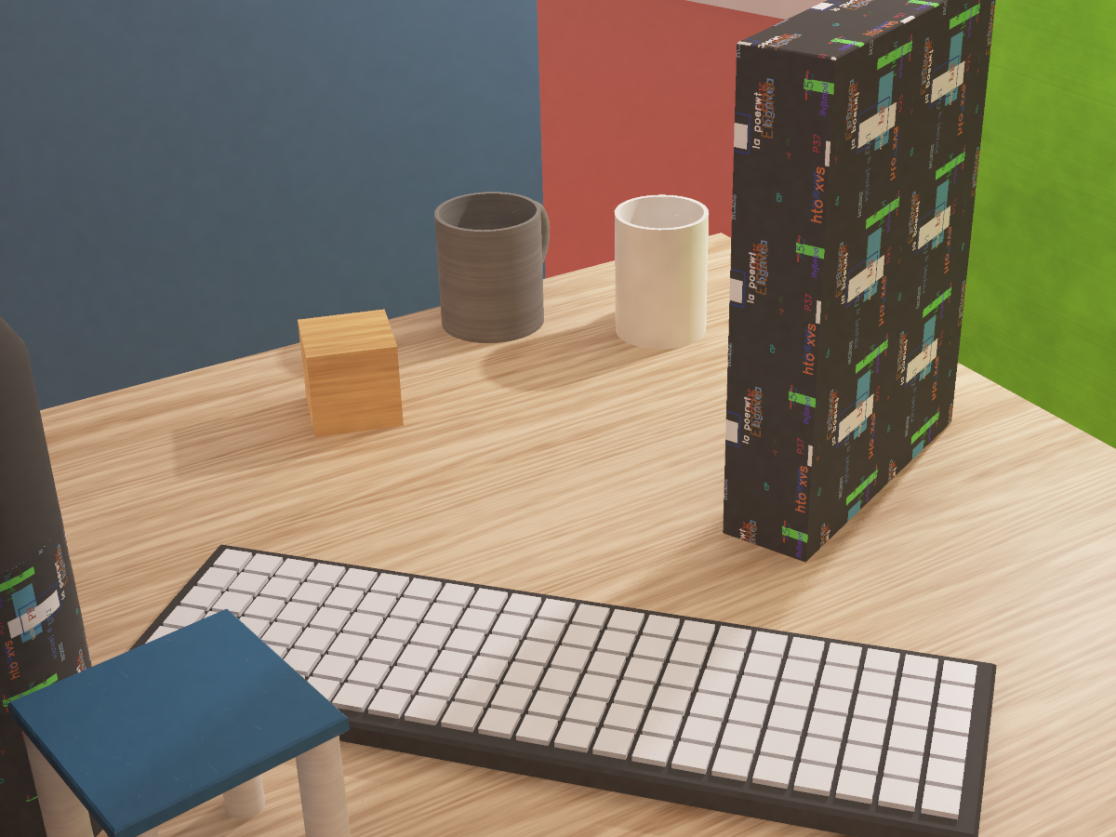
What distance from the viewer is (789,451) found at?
0.900 metres

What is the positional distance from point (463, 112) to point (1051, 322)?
57.7 cm

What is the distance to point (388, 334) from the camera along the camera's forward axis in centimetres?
106.7

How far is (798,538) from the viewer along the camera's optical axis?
92.2 centimetres

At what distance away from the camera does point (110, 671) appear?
686mm

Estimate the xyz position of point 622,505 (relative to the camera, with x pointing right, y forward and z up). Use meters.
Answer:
(0.039, 0.985, -0.053)

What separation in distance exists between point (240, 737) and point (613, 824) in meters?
0.190

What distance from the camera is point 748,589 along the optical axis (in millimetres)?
905

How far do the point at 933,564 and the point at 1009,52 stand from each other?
2.099 feet

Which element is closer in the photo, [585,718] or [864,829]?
[864,829]

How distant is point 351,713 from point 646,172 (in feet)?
10.208

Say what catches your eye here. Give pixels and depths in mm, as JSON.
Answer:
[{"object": "cube", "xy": [351, 373], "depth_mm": 1053}, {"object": "mug", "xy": [660, 271], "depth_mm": 1140}]

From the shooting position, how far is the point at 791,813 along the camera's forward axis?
736 millimetres

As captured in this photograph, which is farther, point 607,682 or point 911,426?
point 911,426

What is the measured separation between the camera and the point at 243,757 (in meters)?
0.636

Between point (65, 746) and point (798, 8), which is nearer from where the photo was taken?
point (65, 746)

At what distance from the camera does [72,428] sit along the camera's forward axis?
1.088 meters

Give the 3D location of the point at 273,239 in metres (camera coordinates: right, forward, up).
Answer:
(-0.263, 1.509, 0.166)
